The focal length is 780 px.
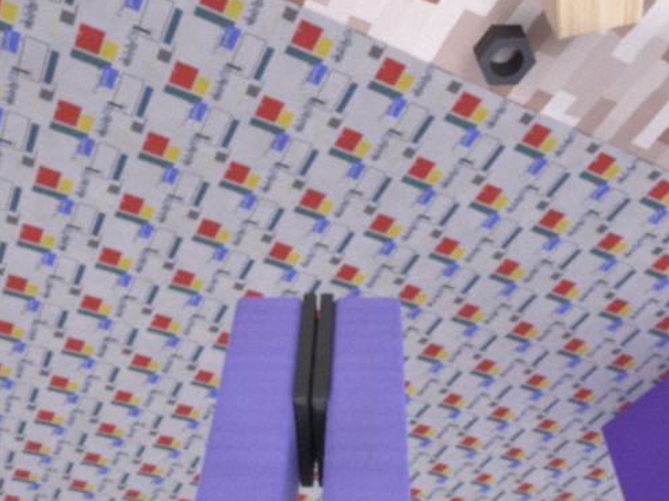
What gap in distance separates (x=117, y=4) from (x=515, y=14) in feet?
3.57

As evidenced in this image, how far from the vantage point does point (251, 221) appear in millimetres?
1671

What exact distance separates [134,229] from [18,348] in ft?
1.72

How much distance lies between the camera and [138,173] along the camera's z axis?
1.57 metres

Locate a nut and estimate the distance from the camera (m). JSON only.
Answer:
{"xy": [511, 67], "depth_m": 0.390}

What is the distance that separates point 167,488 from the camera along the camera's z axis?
2.44 meters

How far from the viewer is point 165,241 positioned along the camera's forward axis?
1.70m

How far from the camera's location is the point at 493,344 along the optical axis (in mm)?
2001

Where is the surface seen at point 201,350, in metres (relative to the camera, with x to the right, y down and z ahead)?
(-0.337, 0.252, 1.966)

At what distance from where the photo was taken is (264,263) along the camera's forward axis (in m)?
1.76

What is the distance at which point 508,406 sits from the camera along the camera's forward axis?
7.230 feet

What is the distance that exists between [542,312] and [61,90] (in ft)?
3.96

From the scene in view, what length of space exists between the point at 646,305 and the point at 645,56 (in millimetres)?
1659

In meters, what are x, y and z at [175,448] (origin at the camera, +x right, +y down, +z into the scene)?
(-0.468, 0.584, 2.281)

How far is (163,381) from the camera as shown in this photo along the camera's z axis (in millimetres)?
2050
